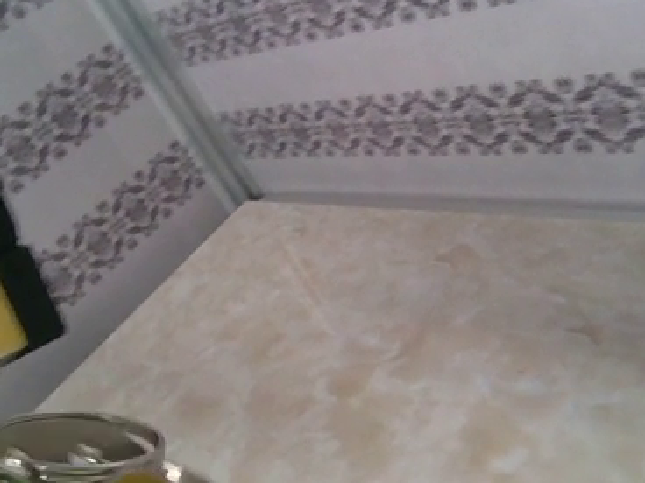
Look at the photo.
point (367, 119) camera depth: 68.8 cm
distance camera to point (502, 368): 46.0 cm
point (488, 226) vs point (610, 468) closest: point (610, 468)
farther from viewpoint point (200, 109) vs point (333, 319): point (200, 109)
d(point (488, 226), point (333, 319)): 15.6 cm
